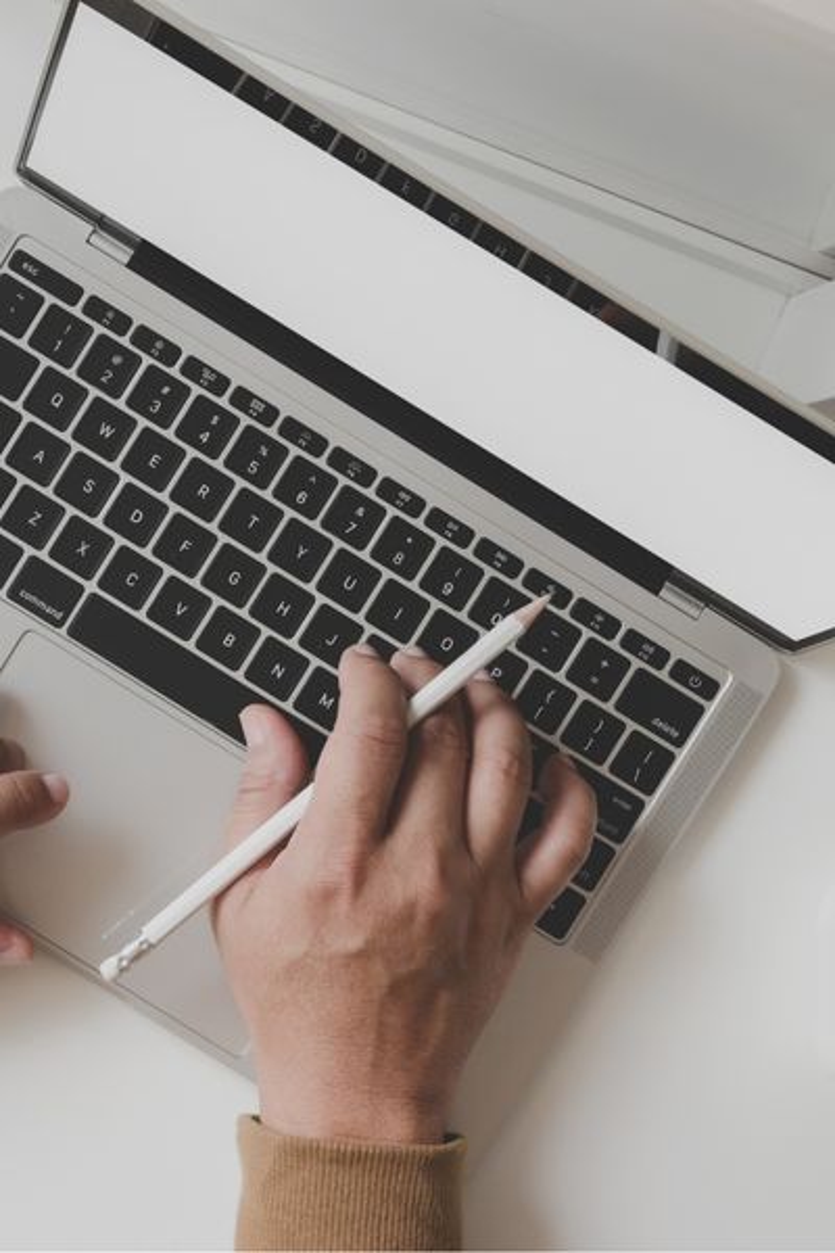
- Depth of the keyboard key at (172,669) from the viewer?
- 58.0 cm
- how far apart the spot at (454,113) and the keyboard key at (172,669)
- 21.8 cm
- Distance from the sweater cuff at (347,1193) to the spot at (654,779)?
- 16.9 cm
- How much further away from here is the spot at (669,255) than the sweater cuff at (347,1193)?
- 8.8 cm
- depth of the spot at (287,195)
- 55.6 cm
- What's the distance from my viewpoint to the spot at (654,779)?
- 59.9 cm
